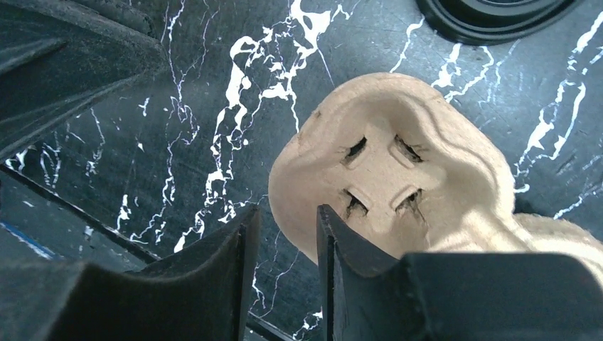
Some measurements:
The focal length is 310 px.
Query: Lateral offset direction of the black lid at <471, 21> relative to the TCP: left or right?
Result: From what I can see, right.
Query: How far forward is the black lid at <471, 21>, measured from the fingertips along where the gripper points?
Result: Still 0.082m.
